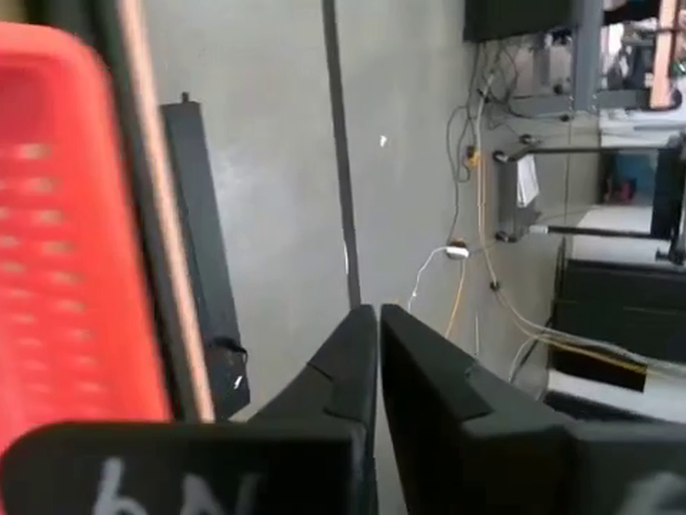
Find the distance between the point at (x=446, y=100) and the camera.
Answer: 6.6 ft
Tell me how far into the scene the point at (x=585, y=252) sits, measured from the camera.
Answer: 12.5 ft
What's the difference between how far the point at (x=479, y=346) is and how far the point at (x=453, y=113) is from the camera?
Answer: 1.9 ft
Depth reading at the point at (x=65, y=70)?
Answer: 0.3 ft
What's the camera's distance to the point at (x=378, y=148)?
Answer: 5.3 ft
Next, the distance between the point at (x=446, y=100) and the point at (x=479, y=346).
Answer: 4.6 ft
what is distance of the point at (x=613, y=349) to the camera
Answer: 11.6 ft
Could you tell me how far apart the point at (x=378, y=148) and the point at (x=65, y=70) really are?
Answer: 5.1 ft
